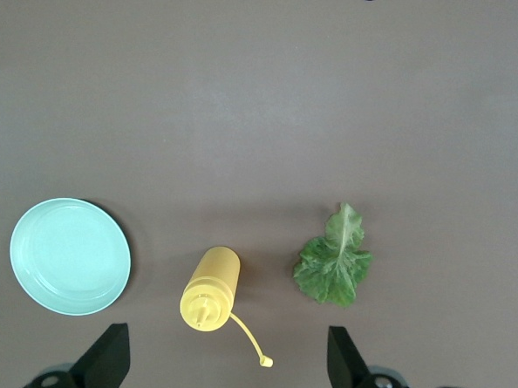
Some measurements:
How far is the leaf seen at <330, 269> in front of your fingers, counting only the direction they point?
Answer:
~37.3 centimeters
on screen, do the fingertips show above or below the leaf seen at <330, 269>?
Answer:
below
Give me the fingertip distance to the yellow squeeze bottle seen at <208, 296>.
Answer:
~24.0 centimeters
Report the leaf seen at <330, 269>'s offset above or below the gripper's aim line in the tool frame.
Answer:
8.0 centimeters down
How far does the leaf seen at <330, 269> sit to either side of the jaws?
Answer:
13.8 centimeters right
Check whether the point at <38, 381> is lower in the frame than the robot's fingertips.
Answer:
yes
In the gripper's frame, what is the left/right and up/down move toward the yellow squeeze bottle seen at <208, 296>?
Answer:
4.0 centimeters left, 6.7 centimeters down
